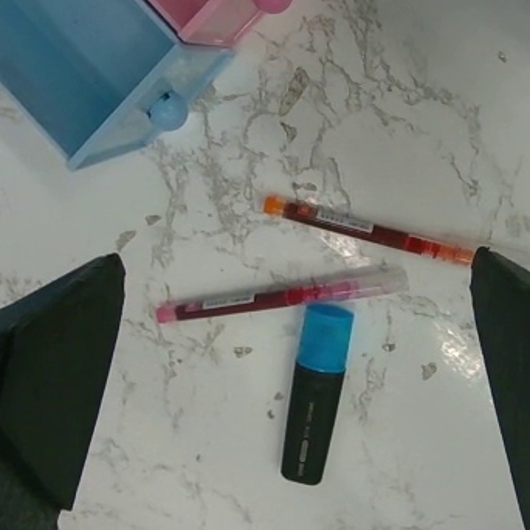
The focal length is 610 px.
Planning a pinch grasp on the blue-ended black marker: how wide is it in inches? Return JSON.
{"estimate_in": 1.0}
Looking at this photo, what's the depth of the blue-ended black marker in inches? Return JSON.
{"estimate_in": 12.7}
